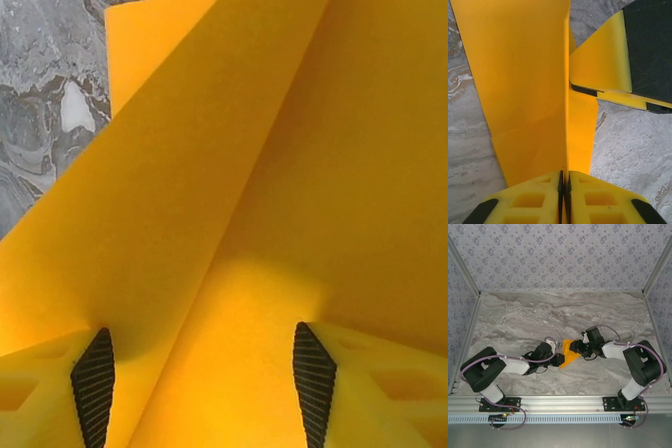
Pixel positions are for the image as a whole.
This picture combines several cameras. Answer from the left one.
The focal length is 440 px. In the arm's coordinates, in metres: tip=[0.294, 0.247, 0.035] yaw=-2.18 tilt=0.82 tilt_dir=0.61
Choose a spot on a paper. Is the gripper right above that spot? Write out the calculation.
Paper: at (364, 158)
Where the gripper would land: (252, 317)
Error right in the image ≈ 0.025 m
Error up in the image ≈ 0.041 m
Image right, in the arm's axes = (cos(yaw), sin(yaw)) = (cos(-2.18), sin(-2.18)) = (-0.572, -0.820)
Image up, in the arm's axes = (-sin(yaw), cos(yaw)) = (0.820, -0.572)
Move = error right · image right + error up · image up = 0.025 · (-0.572, -0.820) + 0.041 · (0.820, -0.572) = (0.019, -0.044) m
Goal = tip + move = (0.294, 0.247) + (0.019, -0.044) = (0.313, 0.203) m
Length of the move = √(0.019² + (-0.044)²) = 0.048 m
Lined up (within 0.02 m)? 0.048 ≥ 0.02, so no
